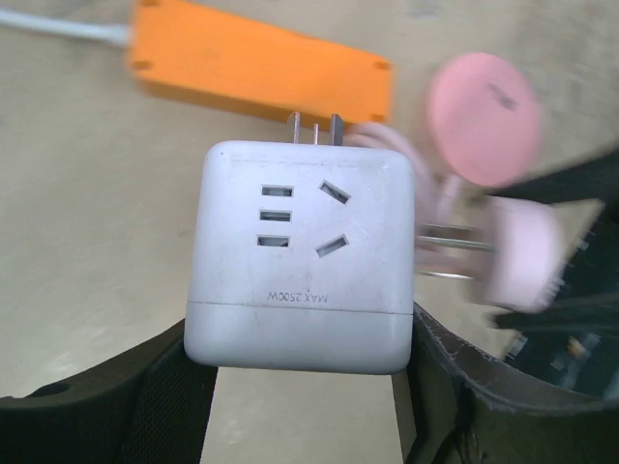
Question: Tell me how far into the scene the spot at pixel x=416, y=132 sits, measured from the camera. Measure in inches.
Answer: 12.5 in

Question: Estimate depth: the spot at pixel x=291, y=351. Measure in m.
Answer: 0.097 m

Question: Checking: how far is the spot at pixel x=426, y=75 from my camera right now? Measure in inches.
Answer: 12.7 in

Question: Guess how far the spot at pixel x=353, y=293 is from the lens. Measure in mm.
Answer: 99 mm

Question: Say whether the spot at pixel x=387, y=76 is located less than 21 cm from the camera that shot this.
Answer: no

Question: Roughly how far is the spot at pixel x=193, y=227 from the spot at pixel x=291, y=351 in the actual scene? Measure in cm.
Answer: 18.5 cm

